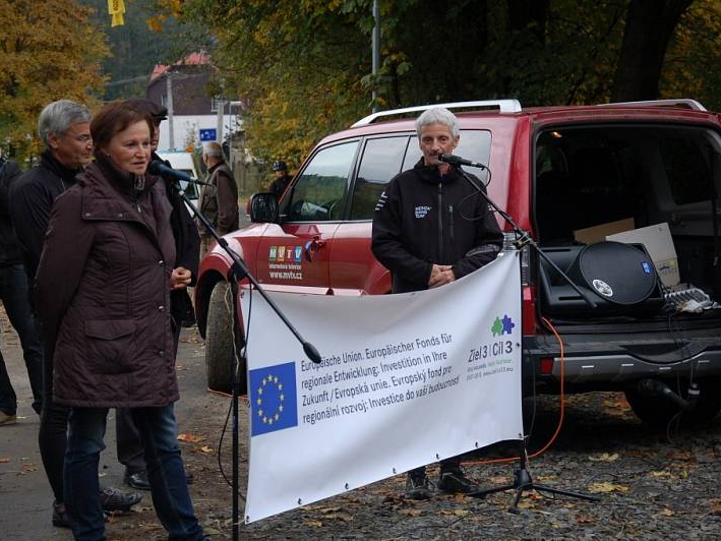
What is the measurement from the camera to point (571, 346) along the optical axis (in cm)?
646

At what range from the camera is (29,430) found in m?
8.02

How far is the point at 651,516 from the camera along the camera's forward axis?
5.48 m

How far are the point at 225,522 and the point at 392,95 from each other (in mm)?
11164

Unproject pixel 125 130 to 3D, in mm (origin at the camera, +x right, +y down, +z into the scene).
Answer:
(-893, -531, 4687)

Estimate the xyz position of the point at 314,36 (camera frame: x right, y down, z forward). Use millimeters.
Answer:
(-618, -3164, 16643)

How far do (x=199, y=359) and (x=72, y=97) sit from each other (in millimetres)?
29251

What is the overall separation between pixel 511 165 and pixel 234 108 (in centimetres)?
5931

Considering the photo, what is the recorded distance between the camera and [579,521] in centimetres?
541

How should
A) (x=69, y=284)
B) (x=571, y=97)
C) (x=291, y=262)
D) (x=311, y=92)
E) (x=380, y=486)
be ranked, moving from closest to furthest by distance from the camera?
(x=69, y=284) < (x=380, y=486) < (x=291, y=262) < (x=571, y=97) < (x=311, y=92)

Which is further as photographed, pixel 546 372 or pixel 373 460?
pixel 546 372

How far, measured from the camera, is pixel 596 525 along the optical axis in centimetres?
534

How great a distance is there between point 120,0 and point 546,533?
449 inches

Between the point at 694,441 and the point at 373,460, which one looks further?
the point at 694,441

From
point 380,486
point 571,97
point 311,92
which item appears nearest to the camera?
point 380,486

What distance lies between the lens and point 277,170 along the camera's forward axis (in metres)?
18.3

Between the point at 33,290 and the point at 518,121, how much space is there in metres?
2.82

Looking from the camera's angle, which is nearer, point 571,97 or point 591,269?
point 591,269

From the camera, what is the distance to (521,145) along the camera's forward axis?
21.3 feet

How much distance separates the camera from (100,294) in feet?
15.0

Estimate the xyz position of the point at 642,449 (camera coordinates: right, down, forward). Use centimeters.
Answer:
(161, 102, 703)

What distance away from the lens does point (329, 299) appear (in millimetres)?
4922

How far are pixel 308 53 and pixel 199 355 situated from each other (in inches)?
256
